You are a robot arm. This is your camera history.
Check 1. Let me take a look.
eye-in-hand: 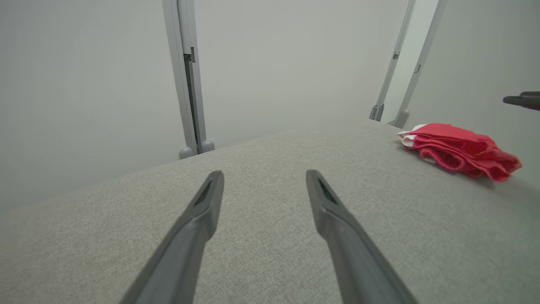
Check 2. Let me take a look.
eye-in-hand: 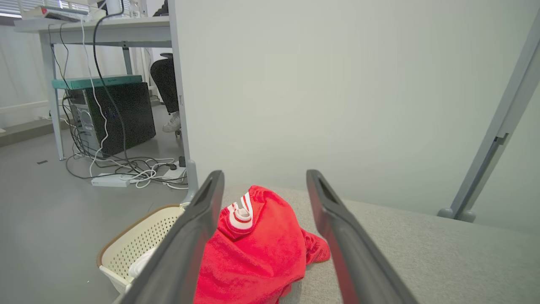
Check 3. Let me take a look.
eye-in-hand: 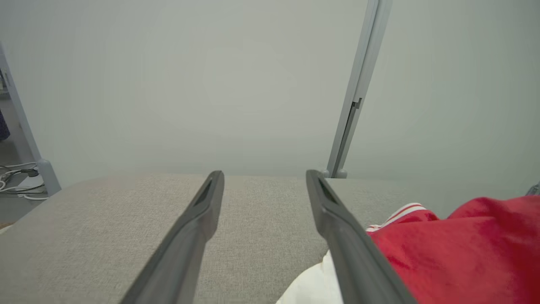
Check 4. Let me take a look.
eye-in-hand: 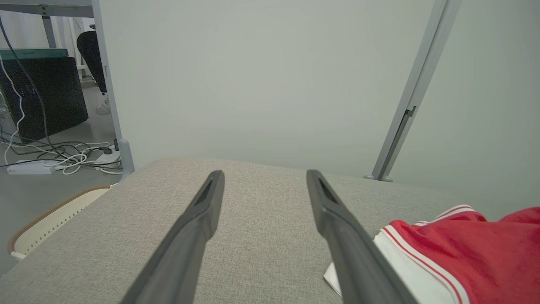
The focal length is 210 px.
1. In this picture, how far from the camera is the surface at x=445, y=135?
Around 68.5 cm.
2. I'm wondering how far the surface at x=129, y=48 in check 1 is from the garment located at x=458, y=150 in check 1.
Close to 64.3 cm.
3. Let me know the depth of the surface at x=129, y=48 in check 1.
Estimated at 42.7 cm.
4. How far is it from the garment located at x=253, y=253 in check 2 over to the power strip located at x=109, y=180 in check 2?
Straight line: 126.8 cm.
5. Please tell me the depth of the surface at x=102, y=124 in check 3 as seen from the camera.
It's about 61.3 cm away.
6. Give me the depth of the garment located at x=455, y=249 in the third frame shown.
It's roughly 19.5 cm from the lens.
